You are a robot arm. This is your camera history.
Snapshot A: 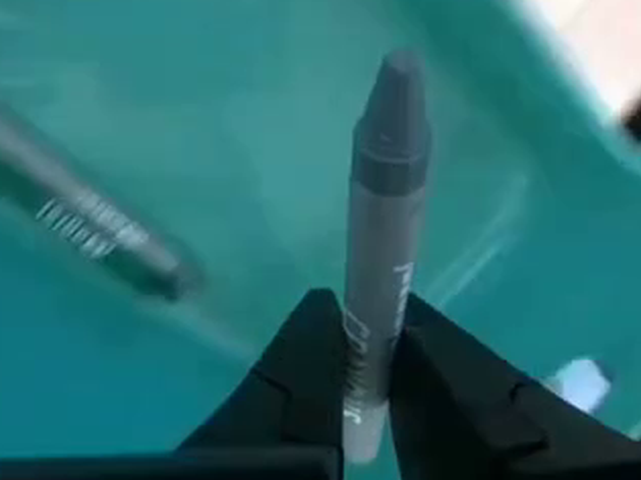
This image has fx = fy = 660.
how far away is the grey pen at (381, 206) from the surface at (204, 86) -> 0.125 m
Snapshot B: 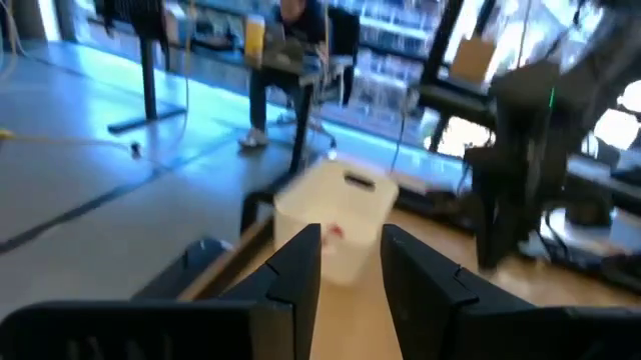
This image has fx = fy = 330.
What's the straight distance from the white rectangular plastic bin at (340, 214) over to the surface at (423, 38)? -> 2.851 m
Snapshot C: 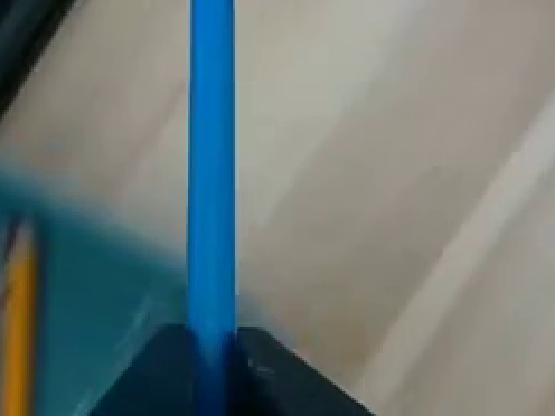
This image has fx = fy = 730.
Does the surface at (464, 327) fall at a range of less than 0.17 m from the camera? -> Nope
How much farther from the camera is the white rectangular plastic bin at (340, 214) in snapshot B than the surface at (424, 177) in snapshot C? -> 0.338 m
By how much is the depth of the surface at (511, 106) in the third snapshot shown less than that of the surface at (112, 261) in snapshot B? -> 1.202 m
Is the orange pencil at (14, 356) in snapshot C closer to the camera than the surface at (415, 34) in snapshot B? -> Yep
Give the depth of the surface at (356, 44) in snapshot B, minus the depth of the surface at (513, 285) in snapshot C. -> 2.396 m
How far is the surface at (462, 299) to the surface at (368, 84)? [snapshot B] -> 3.321 m
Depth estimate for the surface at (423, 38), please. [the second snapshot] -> 2.909 m
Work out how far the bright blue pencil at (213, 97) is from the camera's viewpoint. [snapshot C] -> 0.113 m
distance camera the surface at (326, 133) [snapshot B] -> 3.142 m
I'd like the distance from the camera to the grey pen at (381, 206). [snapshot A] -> 0.070 m
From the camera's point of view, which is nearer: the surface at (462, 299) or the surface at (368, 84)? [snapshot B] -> The surface at (462, 299)
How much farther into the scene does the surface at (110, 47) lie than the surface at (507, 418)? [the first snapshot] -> 0.106 m
